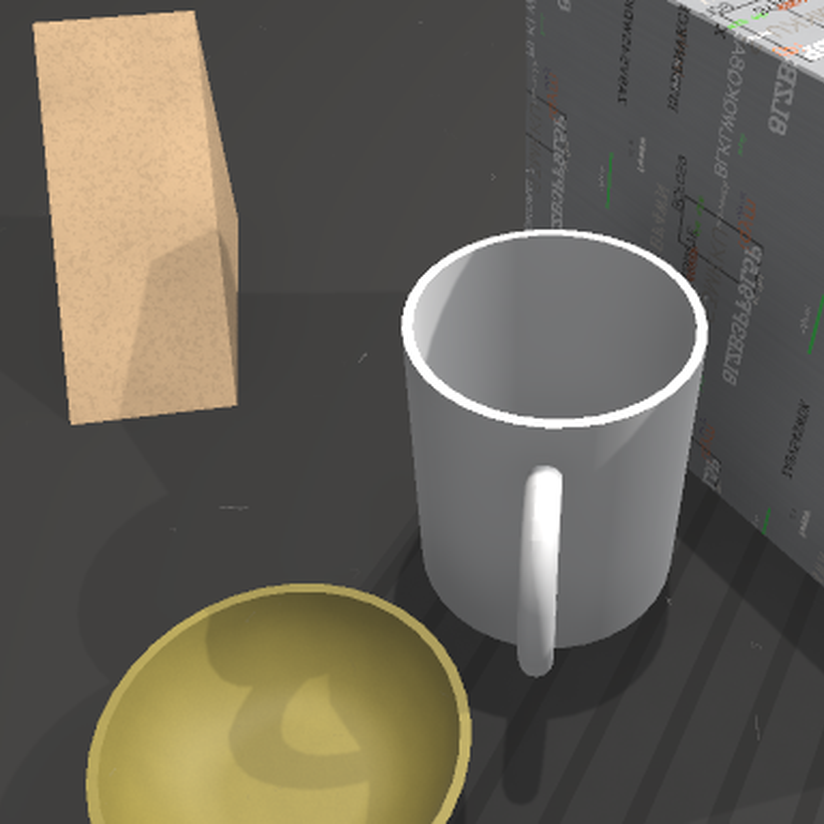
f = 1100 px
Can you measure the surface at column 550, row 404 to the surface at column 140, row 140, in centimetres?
20.2
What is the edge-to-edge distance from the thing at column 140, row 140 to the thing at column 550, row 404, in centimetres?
9.7
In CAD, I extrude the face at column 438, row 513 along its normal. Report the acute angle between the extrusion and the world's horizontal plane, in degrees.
0
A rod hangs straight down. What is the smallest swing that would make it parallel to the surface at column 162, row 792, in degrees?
48
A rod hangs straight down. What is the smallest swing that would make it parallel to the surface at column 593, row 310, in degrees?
0
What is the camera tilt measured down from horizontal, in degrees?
45
